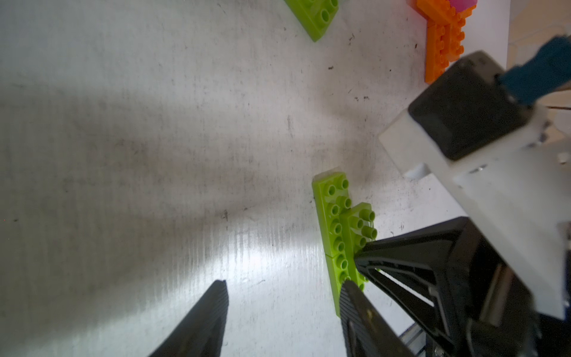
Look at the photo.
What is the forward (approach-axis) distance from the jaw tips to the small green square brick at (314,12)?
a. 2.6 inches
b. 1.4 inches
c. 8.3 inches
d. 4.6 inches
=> d.
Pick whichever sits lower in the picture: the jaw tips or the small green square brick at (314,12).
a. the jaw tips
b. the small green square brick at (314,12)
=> a.
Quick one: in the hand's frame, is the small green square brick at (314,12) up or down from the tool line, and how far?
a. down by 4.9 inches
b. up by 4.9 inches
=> b.
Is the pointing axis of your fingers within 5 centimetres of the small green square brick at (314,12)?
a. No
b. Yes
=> a.
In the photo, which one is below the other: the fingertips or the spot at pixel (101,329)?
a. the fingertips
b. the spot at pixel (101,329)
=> b.
